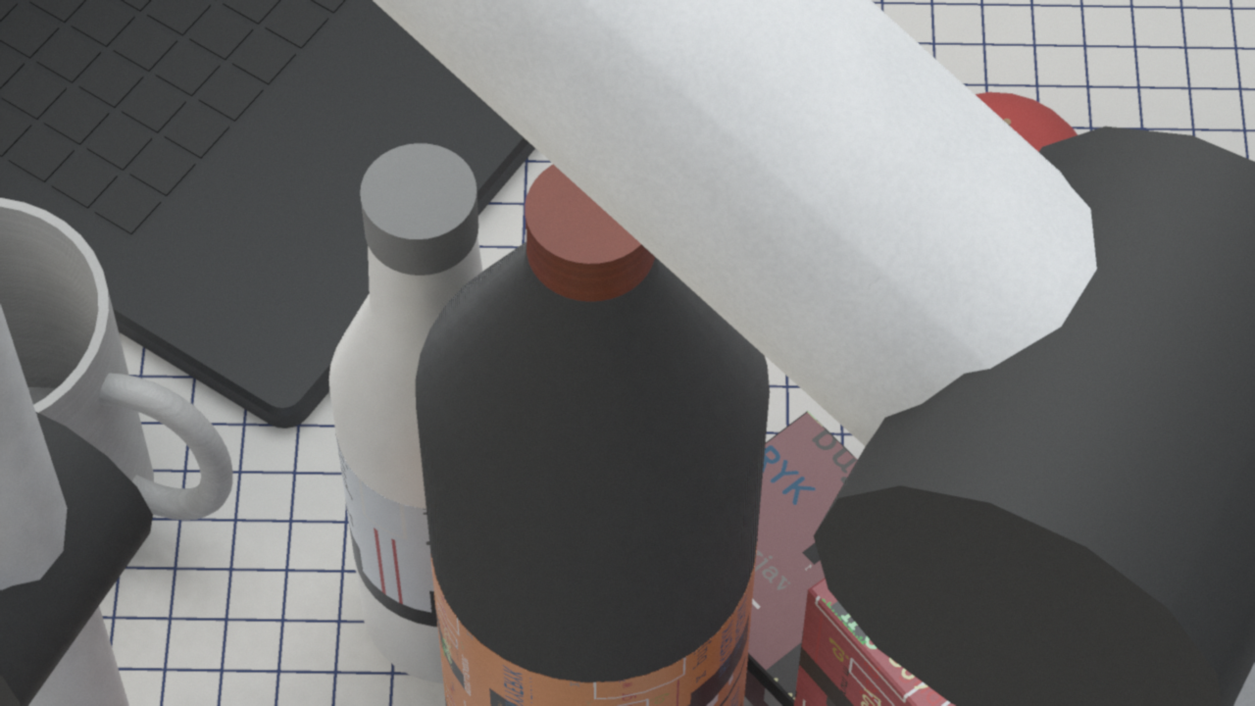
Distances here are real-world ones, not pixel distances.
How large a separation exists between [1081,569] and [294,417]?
2.252 feet

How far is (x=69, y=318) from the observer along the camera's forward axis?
100.1cm

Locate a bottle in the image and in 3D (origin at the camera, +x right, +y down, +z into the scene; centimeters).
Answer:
(589, 474), at (-0.9, 2.9, 74.9)

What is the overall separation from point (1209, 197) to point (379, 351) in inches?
19.19

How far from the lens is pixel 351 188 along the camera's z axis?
1.080m

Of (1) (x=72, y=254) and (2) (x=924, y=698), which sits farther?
(1) (x=72, y=254)

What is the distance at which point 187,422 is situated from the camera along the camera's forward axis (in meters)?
0.943

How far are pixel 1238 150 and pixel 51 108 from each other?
414 mm

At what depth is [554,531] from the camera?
29.87 inches

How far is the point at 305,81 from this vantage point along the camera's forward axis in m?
1.103

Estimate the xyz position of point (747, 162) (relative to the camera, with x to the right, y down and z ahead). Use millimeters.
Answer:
(15, -23, 384)

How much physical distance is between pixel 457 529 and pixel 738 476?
7.3cm

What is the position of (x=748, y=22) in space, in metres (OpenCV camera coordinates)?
(0.015, -0.040, 0.384)

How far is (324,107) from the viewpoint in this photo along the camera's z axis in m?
1.098

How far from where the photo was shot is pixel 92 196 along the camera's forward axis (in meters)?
1.076

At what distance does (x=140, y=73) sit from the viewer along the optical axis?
1105 mm

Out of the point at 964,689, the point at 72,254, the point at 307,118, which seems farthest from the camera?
the point at 307,118

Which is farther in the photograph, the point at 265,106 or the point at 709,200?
the point at 265,106
